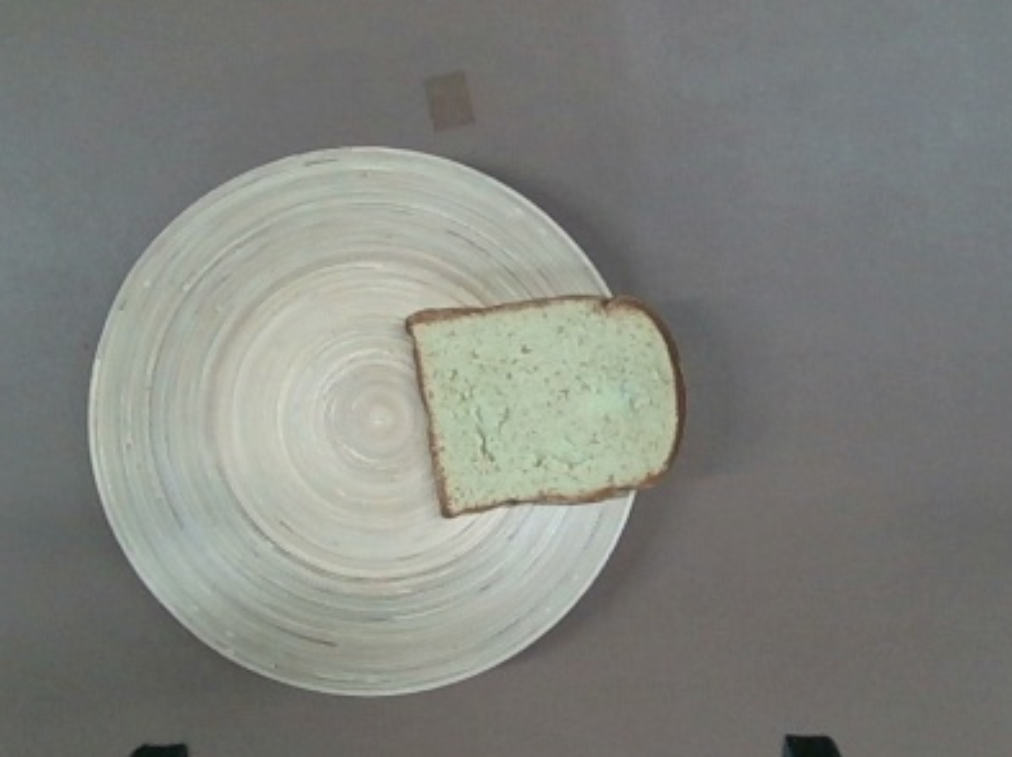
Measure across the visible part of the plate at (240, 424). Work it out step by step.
True span ~ 30.5 cm
Edges: (318, 153), (390, 695)
Span in the image = sqrt((390 - 318)**2 + (695 - 153)**2) = 547 px
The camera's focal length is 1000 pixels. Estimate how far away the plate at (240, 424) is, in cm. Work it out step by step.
Depth = focal length * true span / span in the image = 1000 * 30.5 / 547 = 55.8 cm
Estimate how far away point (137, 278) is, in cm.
54.2
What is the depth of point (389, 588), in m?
0.577
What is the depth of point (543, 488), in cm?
54.1
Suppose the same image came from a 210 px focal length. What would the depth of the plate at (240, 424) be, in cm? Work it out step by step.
Depth = focal length * true span / span in the image = 210 * 30.5 / 547 = 11.7 cm
